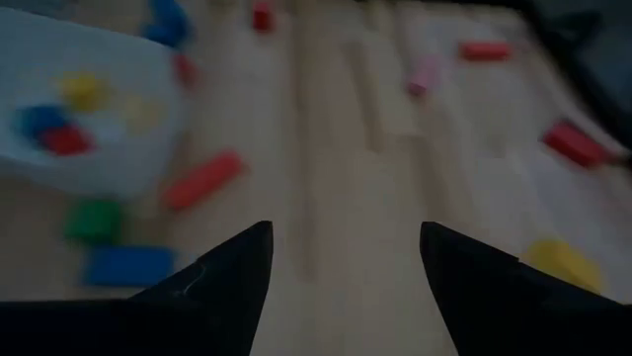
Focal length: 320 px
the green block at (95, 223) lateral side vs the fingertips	Left
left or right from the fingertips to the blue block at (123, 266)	Left
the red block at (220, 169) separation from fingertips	22.7 cm
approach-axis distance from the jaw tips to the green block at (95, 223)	12.5 cm
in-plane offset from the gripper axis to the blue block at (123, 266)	Left by 16.3 cm, down by 9.6 cm
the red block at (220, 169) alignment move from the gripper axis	Left by 10.5 cm, down by 4.4 cm
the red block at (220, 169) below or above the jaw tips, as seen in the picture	Above
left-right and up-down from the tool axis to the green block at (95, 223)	Left by 18.6 cm, down by 6.5 cm
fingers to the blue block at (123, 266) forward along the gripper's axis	11.3 cm
